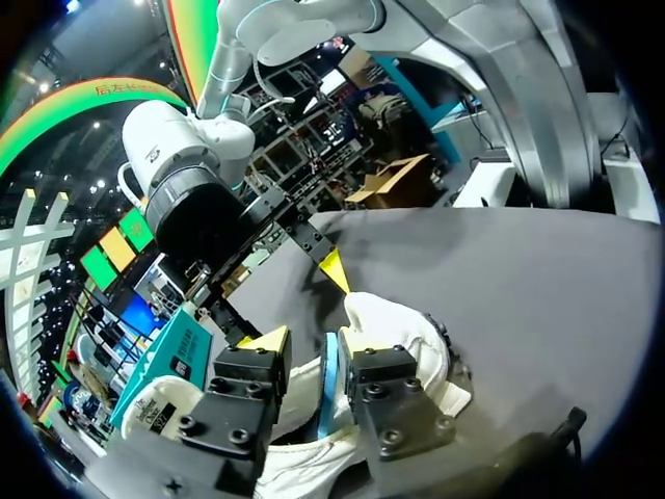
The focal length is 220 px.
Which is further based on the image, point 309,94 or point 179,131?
point 309,94

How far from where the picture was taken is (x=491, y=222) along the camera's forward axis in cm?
22.9

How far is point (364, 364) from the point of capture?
0.245ft

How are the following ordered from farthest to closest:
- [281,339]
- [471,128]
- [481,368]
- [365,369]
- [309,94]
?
[309,94] > [471,128] > [481,368] > [281,339] > [365,369]

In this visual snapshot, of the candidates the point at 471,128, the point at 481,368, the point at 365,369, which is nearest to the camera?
the point at 365,369

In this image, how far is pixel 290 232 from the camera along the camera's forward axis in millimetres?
185

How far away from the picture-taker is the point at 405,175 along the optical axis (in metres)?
1.689

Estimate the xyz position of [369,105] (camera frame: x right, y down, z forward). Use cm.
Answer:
(62.7, -202.4, 259.6)

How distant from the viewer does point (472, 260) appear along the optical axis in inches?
8.55

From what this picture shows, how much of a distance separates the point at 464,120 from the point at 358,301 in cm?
102.2

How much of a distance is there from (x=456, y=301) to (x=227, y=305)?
0.229 meters

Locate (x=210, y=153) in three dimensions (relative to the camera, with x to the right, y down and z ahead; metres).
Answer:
(-0.125, -0.104, 0.200)

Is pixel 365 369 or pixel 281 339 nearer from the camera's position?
pixel 365 369

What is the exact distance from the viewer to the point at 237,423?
0.149 ft

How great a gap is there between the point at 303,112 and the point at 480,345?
2693 millimetres

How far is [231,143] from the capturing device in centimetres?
27.7

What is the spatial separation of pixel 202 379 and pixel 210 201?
1.594ft

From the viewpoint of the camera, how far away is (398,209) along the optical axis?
453 mm

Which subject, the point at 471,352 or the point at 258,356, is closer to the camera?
the point at 258,356

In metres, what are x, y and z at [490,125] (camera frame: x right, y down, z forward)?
(0.696, -0.517, 0.614)

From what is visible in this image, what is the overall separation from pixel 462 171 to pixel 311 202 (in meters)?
1.707

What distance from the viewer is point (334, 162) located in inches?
96.28

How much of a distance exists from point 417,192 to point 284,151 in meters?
1.488
